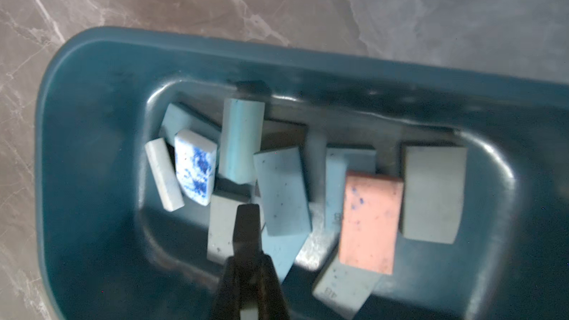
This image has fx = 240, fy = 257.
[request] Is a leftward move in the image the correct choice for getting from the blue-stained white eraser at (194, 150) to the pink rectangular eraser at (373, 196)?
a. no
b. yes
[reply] a
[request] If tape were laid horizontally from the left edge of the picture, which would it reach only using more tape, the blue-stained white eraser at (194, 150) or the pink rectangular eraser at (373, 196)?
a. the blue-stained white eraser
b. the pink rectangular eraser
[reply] b
